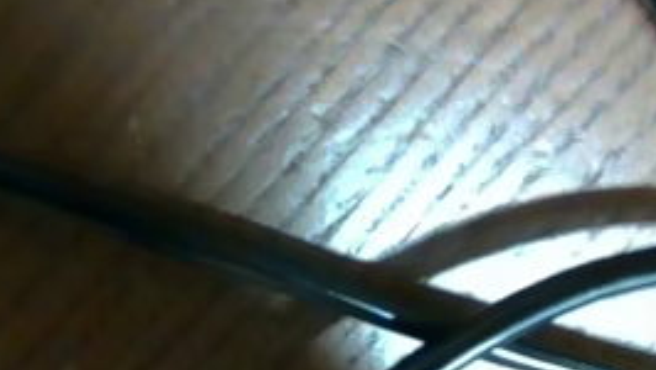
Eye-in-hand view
Depth of point (506, 154) from the viewer? Reply in plain English.
Point (506, 154) sits 91 millimeters from the camera.

Tell me the distance between the camera and point (329, 151). Reply in plain English.
Judging by eye, point (329, 151) is 85 millimeters from the camera.

Estimate the camera's range to point (205, 262). Reply in plain English.
Along the camera's viewing axis, point (205, 262) is 83 millimeters out.

